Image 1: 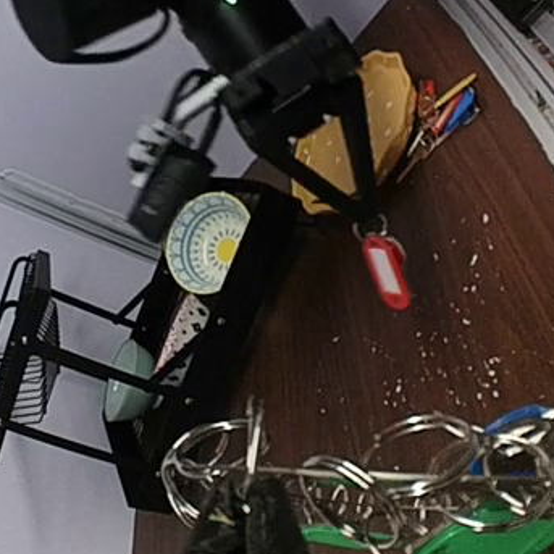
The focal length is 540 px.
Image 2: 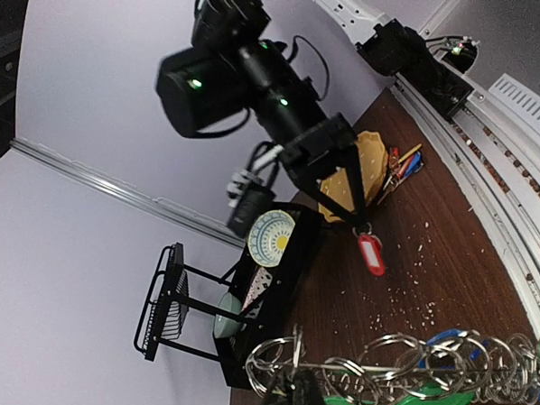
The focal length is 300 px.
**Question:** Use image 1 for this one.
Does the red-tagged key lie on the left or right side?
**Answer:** Right.

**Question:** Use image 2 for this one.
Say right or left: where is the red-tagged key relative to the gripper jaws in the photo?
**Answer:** Right.

